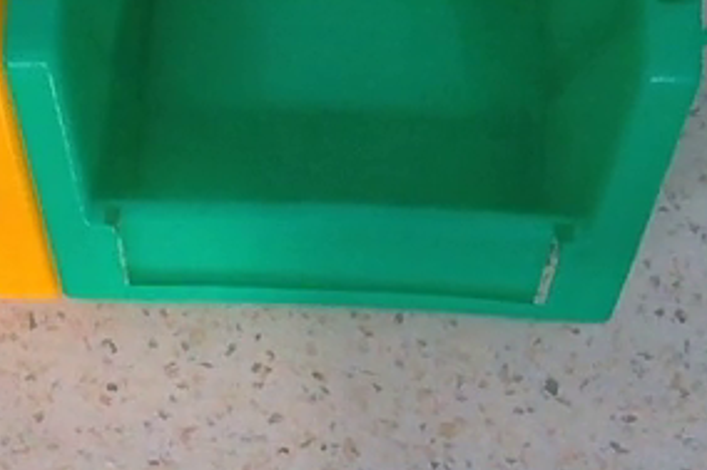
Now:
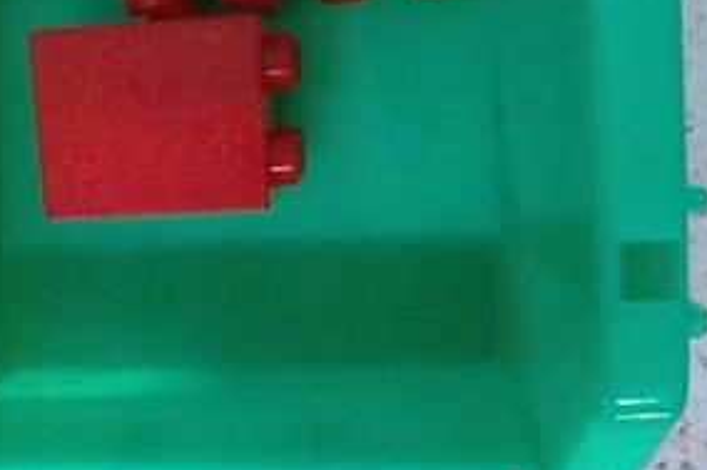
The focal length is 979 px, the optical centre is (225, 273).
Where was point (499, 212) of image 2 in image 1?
[539, 97]
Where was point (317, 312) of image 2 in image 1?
[393, 166]
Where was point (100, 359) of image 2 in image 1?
[213, 193]
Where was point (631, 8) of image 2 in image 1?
out of view
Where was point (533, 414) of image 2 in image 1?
[574, 192]
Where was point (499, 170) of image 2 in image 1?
[541, 65]
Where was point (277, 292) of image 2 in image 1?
[362, 148]
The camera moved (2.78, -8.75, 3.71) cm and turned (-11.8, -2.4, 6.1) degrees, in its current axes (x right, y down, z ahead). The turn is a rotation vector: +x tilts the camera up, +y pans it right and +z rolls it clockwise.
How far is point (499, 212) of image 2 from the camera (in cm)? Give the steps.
Same point in image 1: (539, 97)
Lens distortion: small
Without the rotation = (539, 97) rotated by (11.8, 2.4, -6.1) degrees = (574, -165)
Parallax in y = -165 − 212 = -377 px
Pixels from centre = -165 − 273 = -438 px
Depth = (focal length × move down − pixels from centre × move ahead) / parallax = (979 × (-8.75) − (-438) × 3.71) / (-377) = (-8566.25 − (-1624.98)) / (-377) = -6941.27 / (-377) = 18.4 cm
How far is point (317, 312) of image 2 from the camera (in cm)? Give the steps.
Same point in image 1: (393, 166)
Lens distortion: small
Without the rotation = (393, 166) rotated by (11.8, 2.4, -6.1) degrees = (420, -68)
Parallax in y = -68 − 312 = -380 px
Pixels from centre = -68 − 273 = -341 px
Depth = (focal length × move down − pixels from centre × move ahead) / parallax = (979 × (-8.75) − (-341) × 3.71) / (-380) = (-8566.25 − (-1265.11)) / (-380) = -7301.14 / (-380) = 19.2 cm
